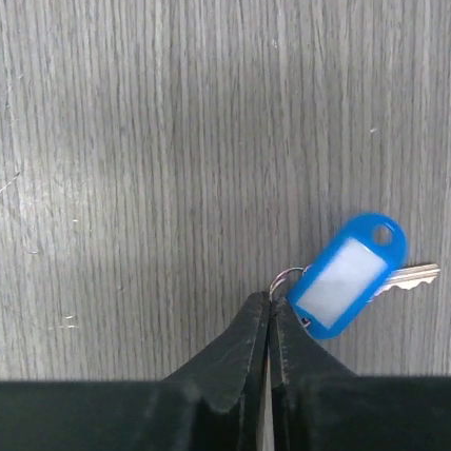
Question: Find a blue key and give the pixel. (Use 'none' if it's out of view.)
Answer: (x=348, y=275)

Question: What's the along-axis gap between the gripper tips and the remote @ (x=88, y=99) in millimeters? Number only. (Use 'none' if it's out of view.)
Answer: none

